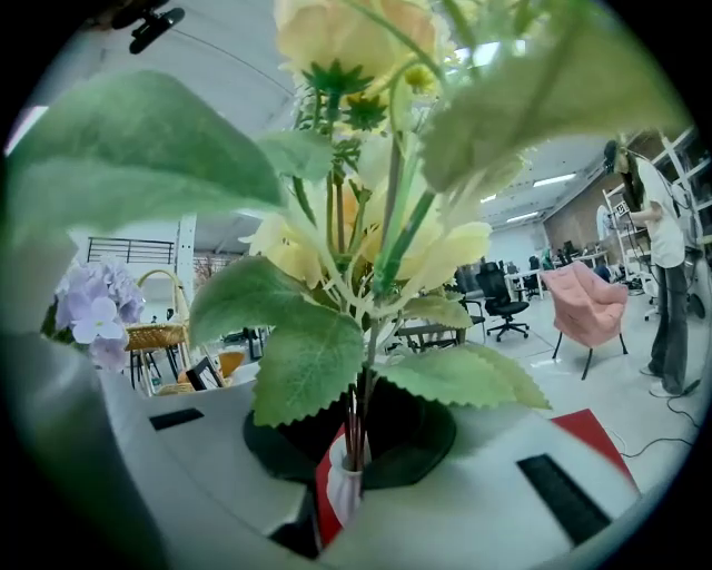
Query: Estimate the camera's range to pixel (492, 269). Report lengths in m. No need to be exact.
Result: It's roughly 2.27 meters from the lens.
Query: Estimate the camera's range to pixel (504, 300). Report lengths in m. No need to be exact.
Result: It's roughly 2.09 meters from the lens.
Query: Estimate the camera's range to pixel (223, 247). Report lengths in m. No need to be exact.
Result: It's roughly 0.91 meters from the lens.
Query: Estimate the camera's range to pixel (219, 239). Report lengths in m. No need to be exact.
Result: It's roughly 0.81 meters from the lens.
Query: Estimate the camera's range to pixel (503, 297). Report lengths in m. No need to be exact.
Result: It's roughly 2.09 meters from the lens.
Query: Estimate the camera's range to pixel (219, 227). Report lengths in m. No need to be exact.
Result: It's roughly 0.68 meters from the lens.
